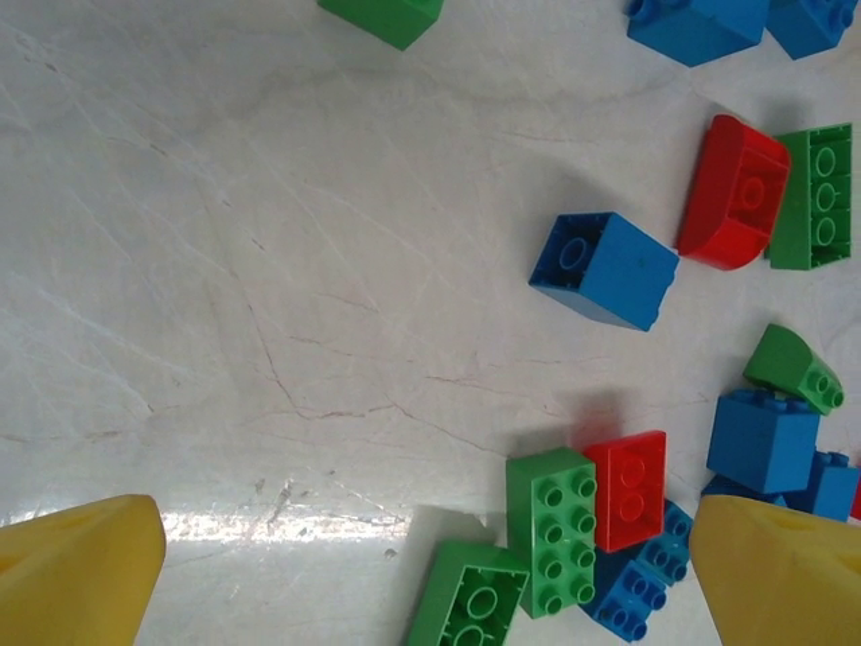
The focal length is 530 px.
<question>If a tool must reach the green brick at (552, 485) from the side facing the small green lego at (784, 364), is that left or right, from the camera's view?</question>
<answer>right</answer>
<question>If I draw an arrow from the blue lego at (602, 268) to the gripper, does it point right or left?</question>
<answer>left</answer>
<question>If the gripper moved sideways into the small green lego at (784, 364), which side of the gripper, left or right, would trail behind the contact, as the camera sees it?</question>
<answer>left</answer>
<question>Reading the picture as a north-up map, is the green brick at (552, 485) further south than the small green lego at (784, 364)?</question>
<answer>yes</answer>
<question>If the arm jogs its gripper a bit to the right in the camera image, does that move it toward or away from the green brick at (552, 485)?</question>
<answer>toward</answer>
